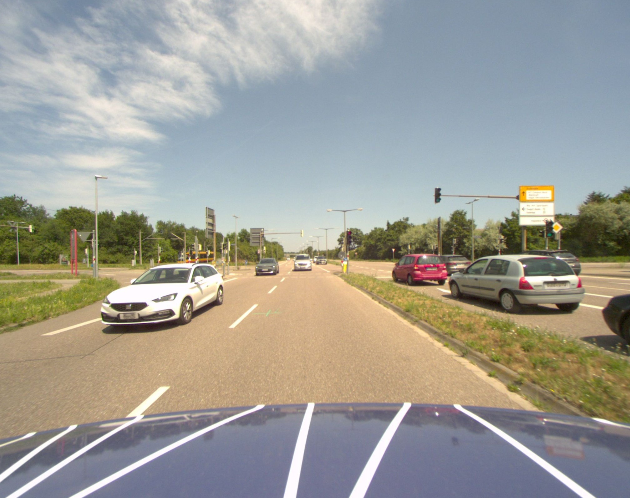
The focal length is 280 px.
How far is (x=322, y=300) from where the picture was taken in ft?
34.9

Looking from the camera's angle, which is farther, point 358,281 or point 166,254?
point 166,254

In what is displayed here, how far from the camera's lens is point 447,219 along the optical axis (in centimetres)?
5800

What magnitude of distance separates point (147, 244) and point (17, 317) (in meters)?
74.3

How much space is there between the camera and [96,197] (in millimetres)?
18534

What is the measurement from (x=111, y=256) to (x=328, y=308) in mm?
72082

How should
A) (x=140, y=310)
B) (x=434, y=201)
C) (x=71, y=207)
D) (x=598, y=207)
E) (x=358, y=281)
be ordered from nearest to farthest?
(x=140, y=310) → (x=358, y=281) → (x=434, y=201) → (x=598, y=207) → (x=71, y=207)

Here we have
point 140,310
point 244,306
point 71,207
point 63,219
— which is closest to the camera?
point 140,310

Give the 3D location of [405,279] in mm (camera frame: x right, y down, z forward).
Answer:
(4503, 1570, 14269)

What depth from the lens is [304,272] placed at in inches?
1161

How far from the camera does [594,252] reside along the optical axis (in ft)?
145

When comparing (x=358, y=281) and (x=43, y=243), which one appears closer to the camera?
(x=358, y=281)

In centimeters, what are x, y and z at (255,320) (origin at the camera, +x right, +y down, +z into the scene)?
(-161, 193, 753)

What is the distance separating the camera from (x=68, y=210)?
69830mm

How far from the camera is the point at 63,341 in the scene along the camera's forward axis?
239 inches

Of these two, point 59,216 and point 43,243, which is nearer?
point 43,243

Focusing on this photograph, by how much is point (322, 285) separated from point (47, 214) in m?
93.6

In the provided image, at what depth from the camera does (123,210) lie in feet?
238

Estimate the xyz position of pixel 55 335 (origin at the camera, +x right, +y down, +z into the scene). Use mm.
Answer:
(-6203, 2069, 6636)

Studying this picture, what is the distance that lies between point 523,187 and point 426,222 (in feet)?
126

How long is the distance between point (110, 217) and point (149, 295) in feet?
254

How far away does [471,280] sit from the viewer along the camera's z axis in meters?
8.47

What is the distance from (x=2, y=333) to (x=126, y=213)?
77023 mm
